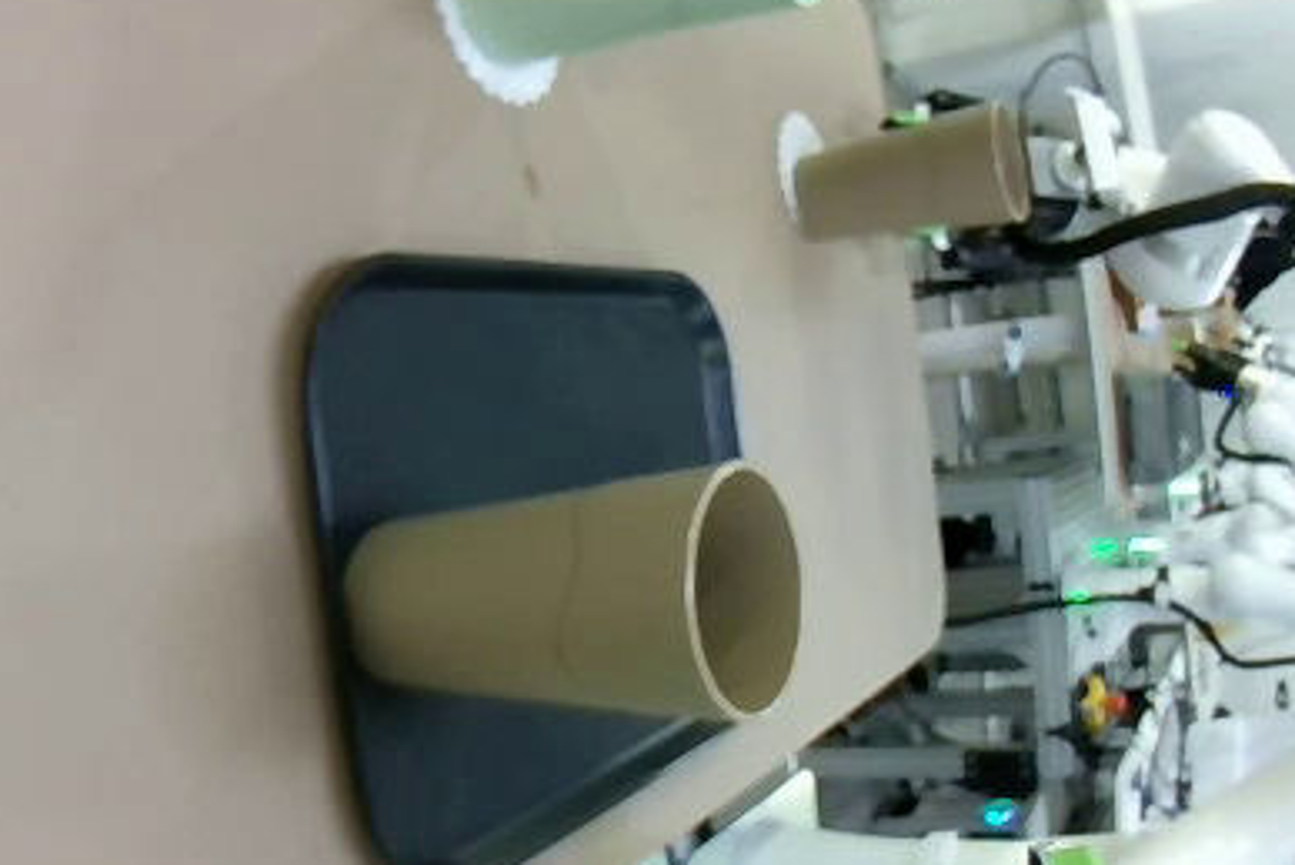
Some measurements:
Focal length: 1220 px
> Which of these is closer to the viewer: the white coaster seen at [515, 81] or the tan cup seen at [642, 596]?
tan cup
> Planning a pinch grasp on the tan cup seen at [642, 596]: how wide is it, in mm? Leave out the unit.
71
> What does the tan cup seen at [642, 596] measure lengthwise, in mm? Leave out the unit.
167
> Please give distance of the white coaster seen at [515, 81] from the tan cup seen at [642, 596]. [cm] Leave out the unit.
31.5
